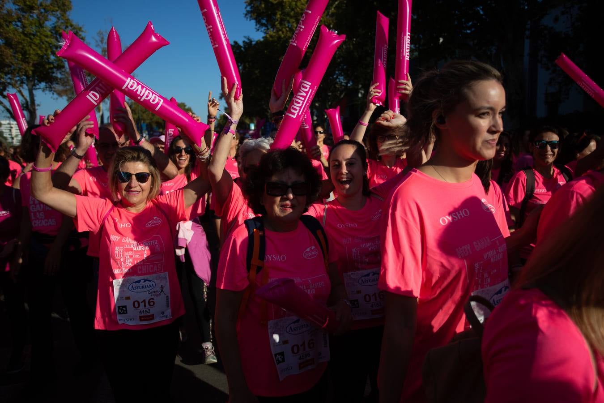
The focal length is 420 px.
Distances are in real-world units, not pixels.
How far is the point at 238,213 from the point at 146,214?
2.03 feet

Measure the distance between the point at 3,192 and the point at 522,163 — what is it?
6034 millimetres

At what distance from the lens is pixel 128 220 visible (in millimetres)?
2752

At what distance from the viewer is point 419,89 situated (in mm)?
1806

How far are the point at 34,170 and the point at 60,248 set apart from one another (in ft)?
3.76

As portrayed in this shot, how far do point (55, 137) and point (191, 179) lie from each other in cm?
201

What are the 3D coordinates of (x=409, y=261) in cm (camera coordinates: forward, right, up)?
(154, 39, -22)

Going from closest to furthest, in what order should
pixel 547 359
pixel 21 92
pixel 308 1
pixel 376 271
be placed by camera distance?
pixel 547 359 → pixel 376 271 → pixel 308 1 → pixel 21 92

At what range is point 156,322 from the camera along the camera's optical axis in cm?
271

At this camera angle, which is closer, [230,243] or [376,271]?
[230,243]

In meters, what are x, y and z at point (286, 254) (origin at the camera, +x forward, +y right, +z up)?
(2.12, -0.08, -0.27)

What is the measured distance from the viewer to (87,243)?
3.77 m

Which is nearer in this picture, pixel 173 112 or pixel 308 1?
pixel 173 112

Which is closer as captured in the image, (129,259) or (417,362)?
(417,362)

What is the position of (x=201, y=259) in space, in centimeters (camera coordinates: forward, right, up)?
(392, -94, -54)

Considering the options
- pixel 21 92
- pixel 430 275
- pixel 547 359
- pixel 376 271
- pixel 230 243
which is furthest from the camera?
pixel 21 92

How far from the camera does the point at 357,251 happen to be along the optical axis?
8.50ft

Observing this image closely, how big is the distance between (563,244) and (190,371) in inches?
142

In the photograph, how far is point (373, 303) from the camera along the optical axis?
8.31 ft

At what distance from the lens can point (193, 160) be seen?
15.2 ft

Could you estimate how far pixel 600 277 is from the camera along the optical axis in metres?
0.88

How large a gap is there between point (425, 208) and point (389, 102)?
8.75 feet

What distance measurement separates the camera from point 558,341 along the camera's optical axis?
0.85m
